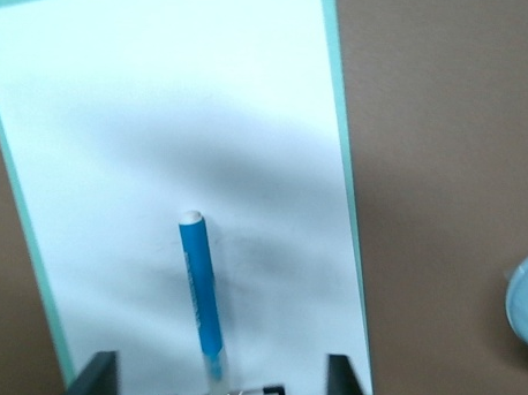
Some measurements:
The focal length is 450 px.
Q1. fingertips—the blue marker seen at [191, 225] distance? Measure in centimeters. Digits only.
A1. 13.2

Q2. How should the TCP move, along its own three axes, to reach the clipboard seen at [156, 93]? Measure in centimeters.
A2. left by 5.0 / up by 11.9 / forward by 12.9

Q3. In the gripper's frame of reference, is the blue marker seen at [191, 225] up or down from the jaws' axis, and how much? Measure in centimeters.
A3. up by 3.6

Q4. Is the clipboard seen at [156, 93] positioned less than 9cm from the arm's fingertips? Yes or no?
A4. No.

